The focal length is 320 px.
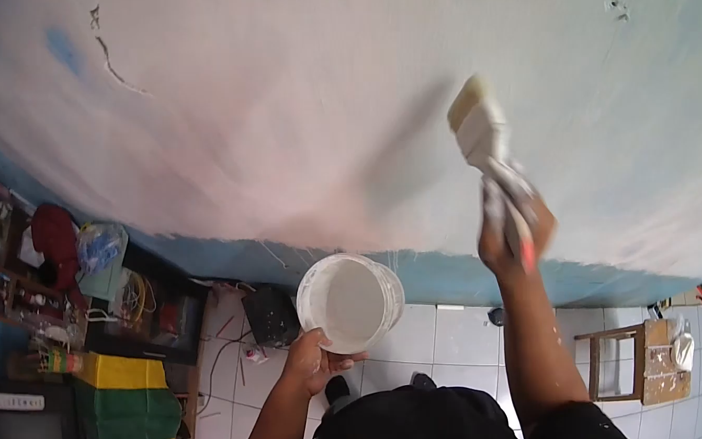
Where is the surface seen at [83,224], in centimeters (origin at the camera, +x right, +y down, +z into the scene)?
(-88.9, -1.9, 79.4)

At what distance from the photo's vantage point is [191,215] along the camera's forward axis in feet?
2.383

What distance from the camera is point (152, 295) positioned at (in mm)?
1026

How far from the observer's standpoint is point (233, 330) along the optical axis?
1362 millimetres

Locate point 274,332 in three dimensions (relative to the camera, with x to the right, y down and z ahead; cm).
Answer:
(-29.5, 41.9, 113.9)

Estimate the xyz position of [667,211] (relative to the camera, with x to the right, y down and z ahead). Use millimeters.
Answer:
(619, -44, 402)

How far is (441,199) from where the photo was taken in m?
0.558

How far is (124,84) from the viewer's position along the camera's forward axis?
330 mm

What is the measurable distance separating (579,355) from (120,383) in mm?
1775

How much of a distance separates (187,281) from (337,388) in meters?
0.811

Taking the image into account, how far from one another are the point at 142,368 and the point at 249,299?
52.1 centimetres

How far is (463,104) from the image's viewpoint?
0.976 feet

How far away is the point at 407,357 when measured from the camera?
1.232m

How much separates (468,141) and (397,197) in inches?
10.82

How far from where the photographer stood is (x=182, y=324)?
1244mm

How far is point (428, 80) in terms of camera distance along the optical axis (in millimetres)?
327
